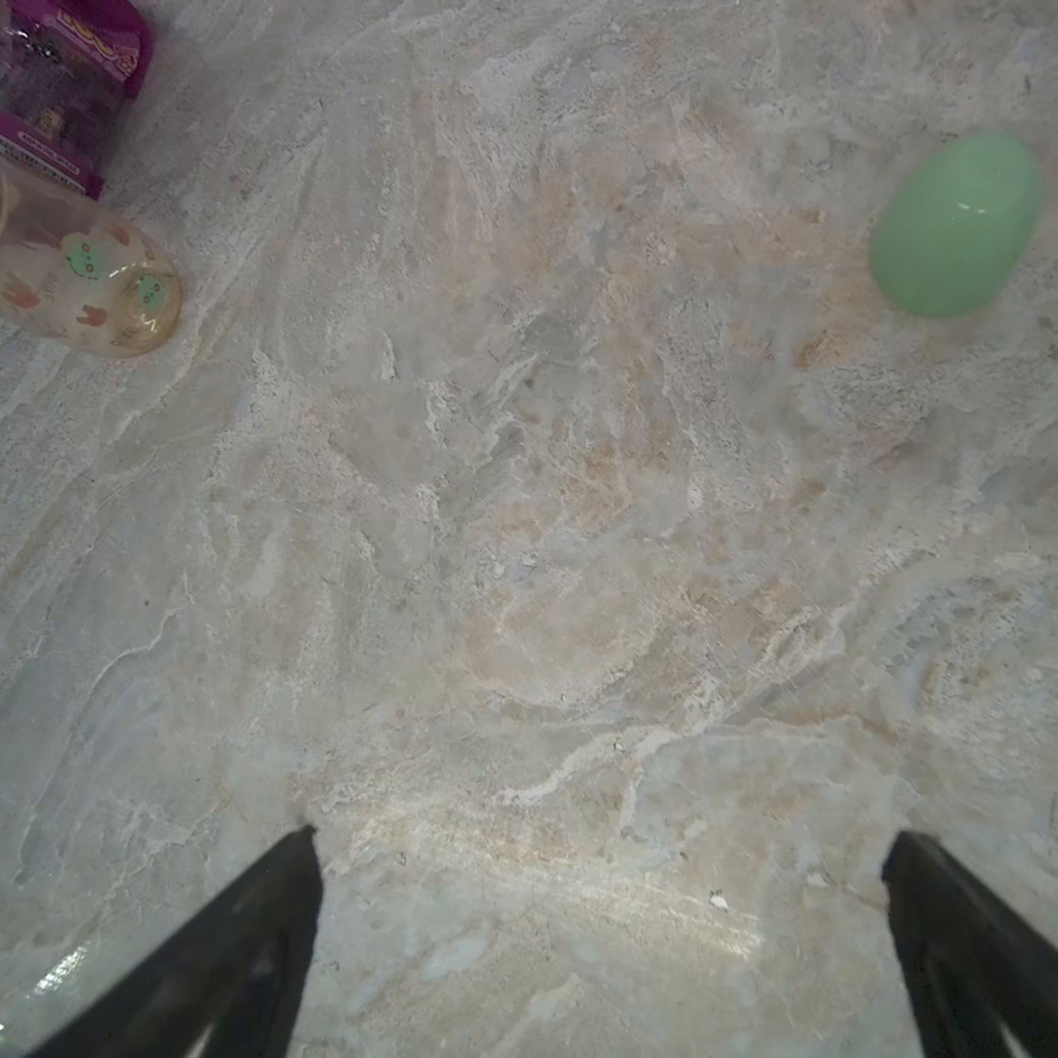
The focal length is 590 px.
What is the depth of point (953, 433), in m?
0.264
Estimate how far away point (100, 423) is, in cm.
34.6
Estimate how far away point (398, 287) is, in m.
0.319
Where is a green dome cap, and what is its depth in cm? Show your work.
Location: (957, 226)
Opposite edges: (902, 185), (1018, 263)
Span in pixels = sqrt((1018 - 902)^2 + (263 - 185)^2) = 140 px
Real span ≈ 5.6 cm
Depth = focal length * real span / span in pixels = 590 * 5.6 / 140 = 23.6 cm
